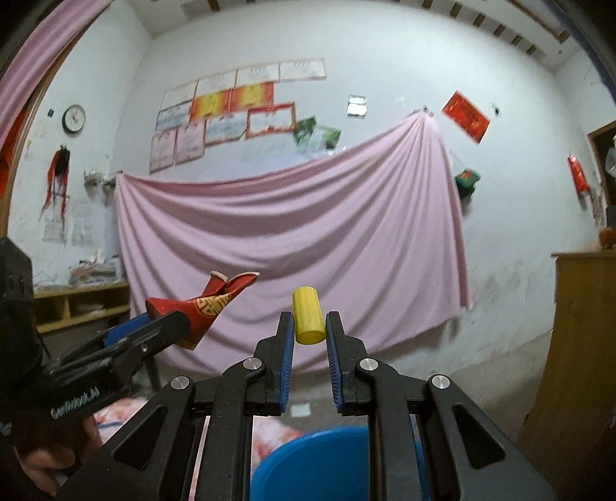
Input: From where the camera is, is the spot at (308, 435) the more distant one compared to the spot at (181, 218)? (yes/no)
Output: no
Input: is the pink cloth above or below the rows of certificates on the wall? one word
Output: Below
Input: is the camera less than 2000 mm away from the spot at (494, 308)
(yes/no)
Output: yes
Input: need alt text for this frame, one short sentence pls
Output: A robot gripper in a room with a pink cloth hung across a white wall.
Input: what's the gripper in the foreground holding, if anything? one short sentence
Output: It's holding a small yellow cylinder between its fingertips.
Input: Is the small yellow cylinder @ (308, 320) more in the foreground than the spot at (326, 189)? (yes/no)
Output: yes
